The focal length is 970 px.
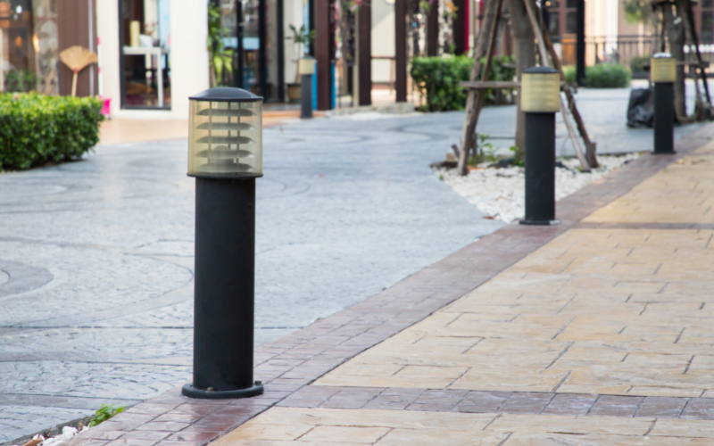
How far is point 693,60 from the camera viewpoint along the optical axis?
17844 mm

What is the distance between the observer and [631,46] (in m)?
40.2

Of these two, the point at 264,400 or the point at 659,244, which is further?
the point at 659,244

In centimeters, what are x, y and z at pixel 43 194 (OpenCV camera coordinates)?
(-311, -28, 961)

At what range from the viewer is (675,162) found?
11578 millimetres

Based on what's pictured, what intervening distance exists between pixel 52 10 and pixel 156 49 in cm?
224

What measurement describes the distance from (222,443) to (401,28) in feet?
67.8

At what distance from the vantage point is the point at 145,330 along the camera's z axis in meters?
4.66

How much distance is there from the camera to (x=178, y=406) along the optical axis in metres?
3.44

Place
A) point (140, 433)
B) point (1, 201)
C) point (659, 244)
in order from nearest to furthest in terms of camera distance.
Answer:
point (140, 433), point (659, 244), point (1, 201)

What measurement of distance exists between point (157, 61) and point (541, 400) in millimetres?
18371

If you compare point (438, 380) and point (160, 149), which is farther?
point (160, 149)

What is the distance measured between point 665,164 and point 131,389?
8994 millimetres

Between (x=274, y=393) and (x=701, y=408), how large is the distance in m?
1.51

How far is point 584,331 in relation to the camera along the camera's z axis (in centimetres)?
442

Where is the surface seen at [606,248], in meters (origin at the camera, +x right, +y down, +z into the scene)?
(1.67, 0.17, 6.50)

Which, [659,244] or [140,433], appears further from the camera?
[659,244]

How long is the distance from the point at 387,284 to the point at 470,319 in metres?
1.01

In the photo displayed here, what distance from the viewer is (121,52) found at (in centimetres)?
2045

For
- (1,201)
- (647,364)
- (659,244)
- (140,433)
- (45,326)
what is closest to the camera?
(140,433)

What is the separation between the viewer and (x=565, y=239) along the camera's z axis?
6.90 m

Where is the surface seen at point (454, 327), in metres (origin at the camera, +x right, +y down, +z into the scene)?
(0.46, 0.49, 4.54)

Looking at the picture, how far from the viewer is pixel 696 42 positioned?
56.7 ft
